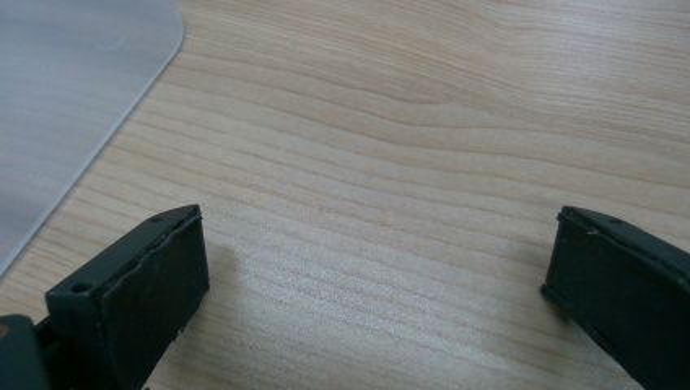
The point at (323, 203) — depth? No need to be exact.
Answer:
From the lens, the point at (323, 203) is about 11 centimeters away.
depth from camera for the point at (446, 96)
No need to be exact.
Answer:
From the viewpoint of this photo, the point at (446, 96) is 13 centimeters away.
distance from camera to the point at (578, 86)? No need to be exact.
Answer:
From the viewpoint of this photo, the point at (578, 86) is 13 centimeters away.
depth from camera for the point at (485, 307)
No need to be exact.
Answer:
The estimated depth of the point at (485, 307) from the camera is 9 centimeters.
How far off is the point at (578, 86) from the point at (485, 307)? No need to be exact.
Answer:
Straight-line distance, the point at (485, 307) to the point at (578, 86): 9 centimeters.
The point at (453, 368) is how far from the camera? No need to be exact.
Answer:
In this image, the depth of the point at (453, 368) is roughly 9 centimeters.
